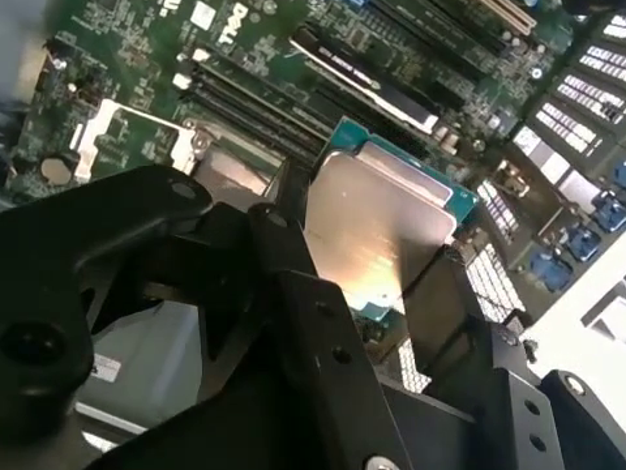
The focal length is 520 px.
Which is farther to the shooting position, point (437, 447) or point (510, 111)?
point (510, 111)

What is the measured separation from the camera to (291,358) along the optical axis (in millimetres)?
77

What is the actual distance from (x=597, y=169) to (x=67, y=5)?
1.059 feet

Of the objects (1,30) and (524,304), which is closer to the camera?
(524,304)

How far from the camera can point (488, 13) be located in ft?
1.019

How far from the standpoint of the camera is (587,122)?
274mm

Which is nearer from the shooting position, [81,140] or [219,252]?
[219,252]

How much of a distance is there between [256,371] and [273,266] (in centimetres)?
2.0

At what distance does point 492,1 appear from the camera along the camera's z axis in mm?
298

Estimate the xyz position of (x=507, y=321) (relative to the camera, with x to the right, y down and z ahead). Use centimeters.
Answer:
(10.4, 4.6, 26.6)

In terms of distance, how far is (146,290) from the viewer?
103 mm

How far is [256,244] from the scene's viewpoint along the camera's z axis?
103 millimetres

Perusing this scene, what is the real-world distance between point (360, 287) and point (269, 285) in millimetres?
65

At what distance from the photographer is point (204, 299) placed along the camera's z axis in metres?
0.109

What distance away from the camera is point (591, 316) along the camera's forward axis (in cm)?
39.3

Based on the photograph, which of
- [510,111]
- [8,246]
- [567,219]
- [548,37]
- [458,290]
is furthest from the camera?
[510,111]

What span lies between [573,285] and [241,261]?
0.616 ft

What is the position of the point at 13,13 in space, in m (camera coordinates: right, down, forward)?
(-0.193, -0.143, 0.349)

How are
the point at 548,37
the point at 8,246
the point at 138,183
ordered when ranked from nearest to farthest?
the point at 8,246 → the point at 138,183 → the point at 548,37

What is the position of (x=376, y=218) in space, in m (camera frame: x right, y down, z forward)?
(0.017, -0.004, 0.141)

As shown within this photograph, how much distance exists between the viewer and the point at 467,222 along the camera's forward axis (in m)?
0.367

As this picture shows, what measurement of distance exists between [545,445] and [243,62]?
1.011 ft

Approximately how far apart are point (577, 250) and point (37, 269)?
0.826ft
